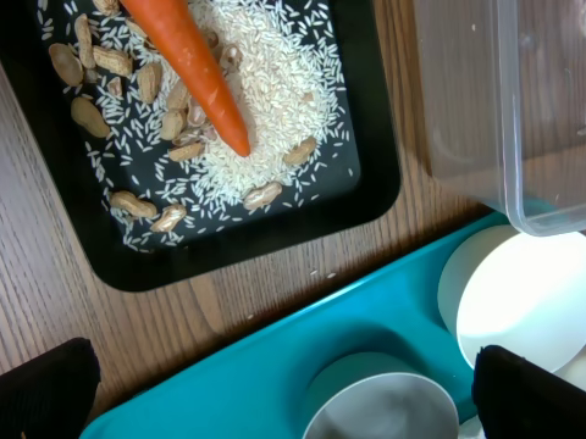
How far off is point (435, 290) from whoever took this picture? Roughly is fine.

Around 31cm.

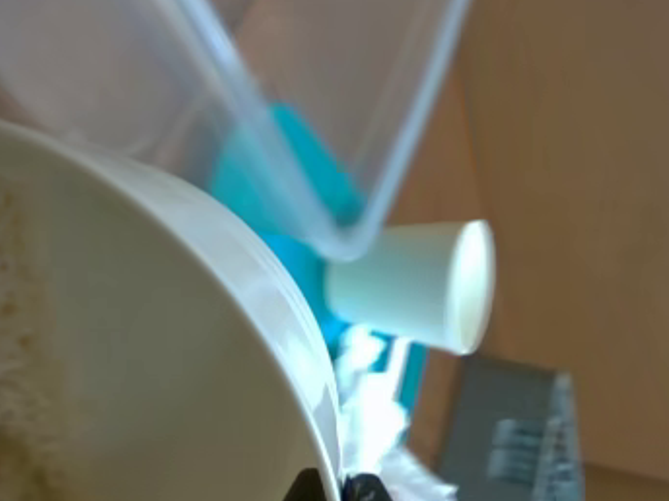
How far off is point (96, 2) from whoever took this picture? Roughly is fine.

Around 22cm.

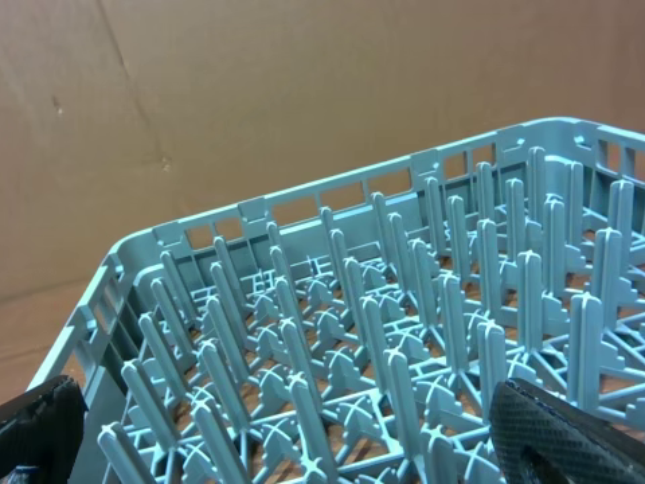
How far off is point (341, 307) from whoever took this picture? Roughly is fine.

Around 41cm.

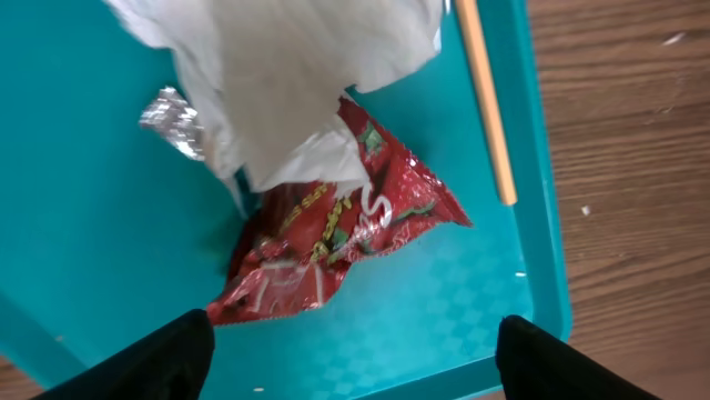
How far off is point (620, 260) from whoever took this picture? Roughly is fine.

Around 21cm.

